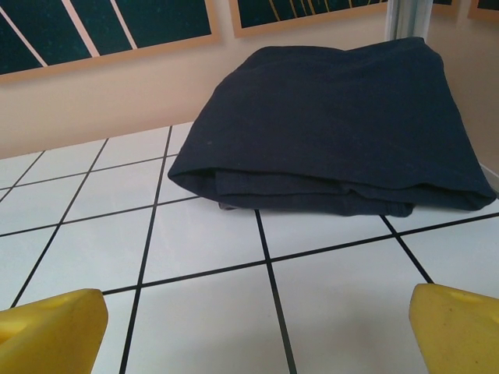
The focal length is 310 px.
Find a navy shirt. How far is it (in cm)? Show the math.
Position in the image: (334, 132)
Opposite edges: (186, 141), (462, 123)
Size in pixels = √((462 - 186)² + (141 - 123)²) = 277 px
Physical size ≈ 22.0 cm
Depth = focal length × physical size / size in pixels = 310 × 22.0 / 277 = 24.6 cm
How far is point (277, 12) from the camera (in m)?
0.418
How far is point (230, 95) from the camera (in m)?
0.285
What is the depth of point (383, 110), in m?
0.255
